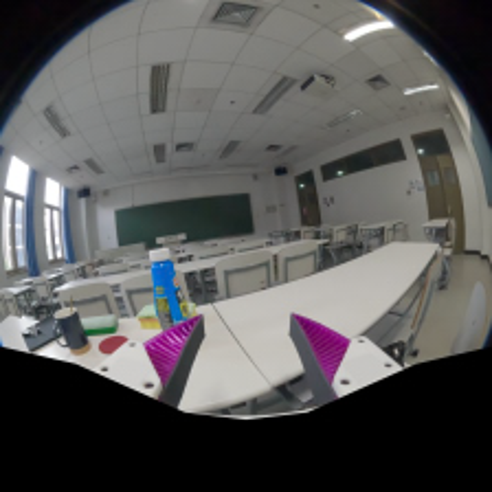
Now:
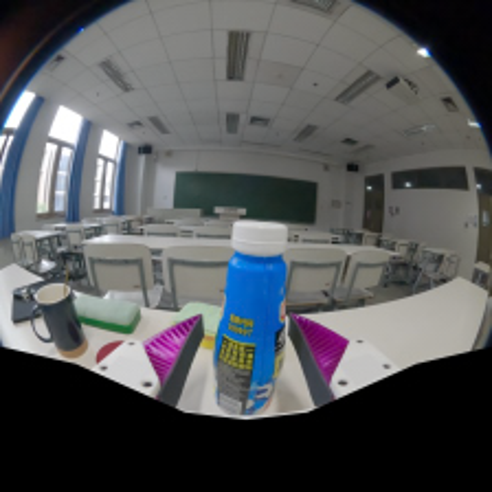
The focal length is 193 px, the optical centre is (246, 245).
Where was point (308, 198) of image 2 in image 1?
[243, 210]
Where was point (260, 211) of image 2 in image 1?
[199, 233]
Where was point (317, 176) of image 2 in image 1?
[248, 187]
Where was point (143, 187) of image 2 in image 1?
[88, 231]
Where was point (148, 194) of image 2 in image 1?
[93, 237]
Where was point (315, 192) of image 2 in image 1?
[248, 202]
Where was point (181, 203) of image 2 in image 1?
[124, 240]
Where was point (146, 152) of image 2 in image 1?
[85, 195]
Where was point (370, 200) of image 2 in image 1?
[303, 198]
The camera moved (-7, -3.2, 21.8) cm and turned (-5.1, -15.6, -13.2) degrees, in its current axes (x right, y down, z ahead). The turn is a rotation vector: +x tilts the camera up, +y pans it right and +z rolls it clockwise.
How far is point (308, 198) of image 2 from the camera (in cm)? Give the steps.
Same point in image 1: (243, 210)
Lens distortion: small
Without the rotation = (243, 210) rotated by (5.1, 15.6, 13.2) degrees = (308, 197)
Shift in y = 197 − 198 = -1 px, too small to triangulate
Depth ≈ 592.4 cm
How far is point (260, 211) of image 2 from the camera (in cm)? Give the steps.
Same point in image 1: (199, 233)
Lens distortion: small
Without the rotation = (199, 233) rotated by (5.1, 15.6, 13.2) degrees = (258, 212)
Shift in x = 258 − 260 = -2 px, too small to triangulate
Depth ≈ 584.1 cm
